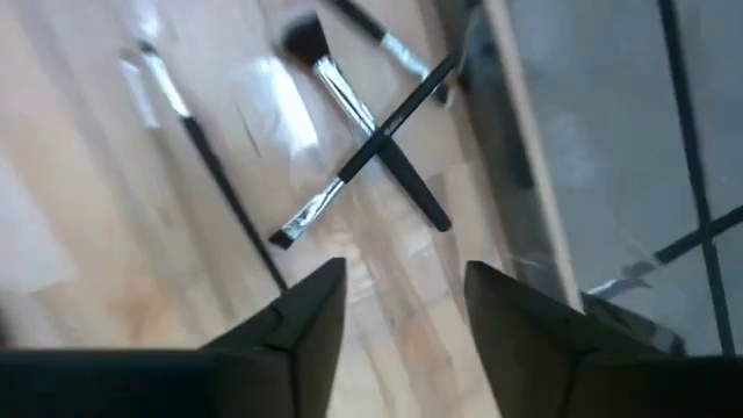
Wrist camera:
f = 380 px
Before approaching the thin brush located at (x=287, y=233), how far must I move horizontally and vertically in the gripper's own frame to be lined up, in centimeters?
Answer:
Left 5.7 cm and down 3.0 cm.
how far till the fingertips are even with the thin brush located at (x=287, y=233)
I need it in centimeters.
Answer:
9.6 cm.
